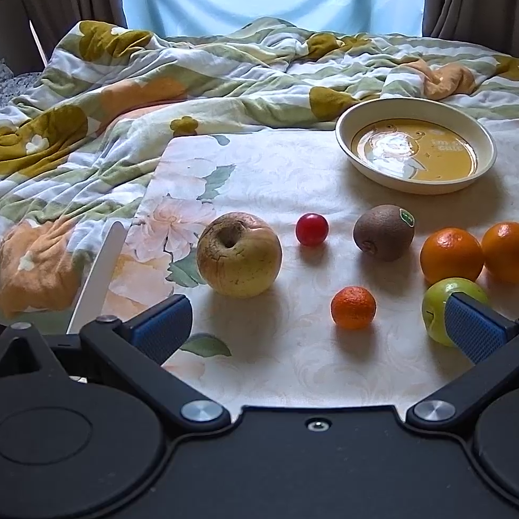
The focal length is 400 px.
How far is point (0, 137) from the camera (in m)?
0.742
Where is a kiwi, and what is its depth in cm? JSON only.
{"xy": [383, 232], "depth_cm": 33.7}
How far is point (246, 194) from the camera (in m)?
0.429
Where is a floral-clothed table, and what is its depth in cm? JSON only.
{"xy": [266, 176], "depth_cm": 45.1}
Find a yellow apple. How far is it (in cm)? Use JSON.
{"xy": [239, 253], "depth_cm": 29.3}
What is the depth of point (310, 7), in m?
1.496
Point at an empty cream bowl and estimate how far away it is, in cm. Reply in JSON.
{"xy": [417, 146], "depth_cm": 48.6}
